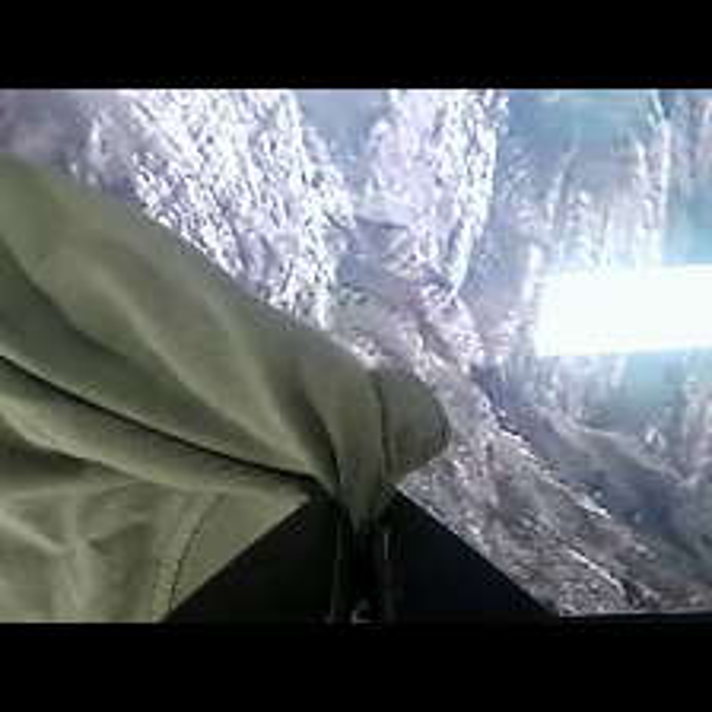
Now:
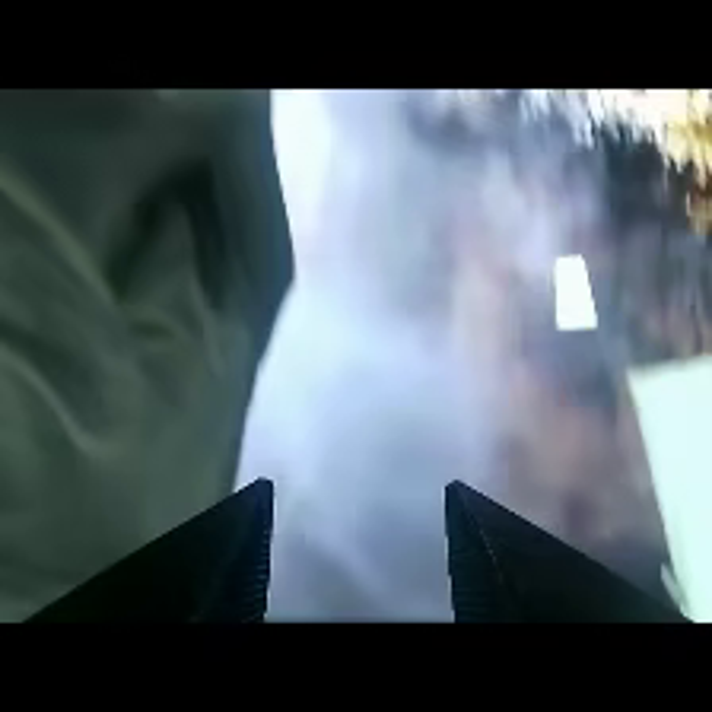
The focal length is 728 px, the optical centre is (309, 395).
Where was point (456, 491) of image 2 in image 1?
on the gripper
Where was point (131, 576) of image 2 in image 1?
on the gripper
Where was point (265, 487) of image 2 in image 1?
on the gripper
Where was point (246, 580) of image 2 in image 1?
on the gripper
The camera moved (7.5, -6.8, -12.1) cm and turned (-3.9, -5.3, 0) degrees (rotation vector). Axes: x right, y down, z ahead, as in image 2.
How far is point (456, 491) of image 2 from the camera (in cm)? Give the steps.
In image 1: it moves with the camera, so can't triangulate
Depth ≈ 15.8 cm
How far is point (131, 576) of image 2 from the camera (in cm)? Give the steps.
In image 1: it moves with the camera, so can't triangulate
Depth ≈ 11.1 cm
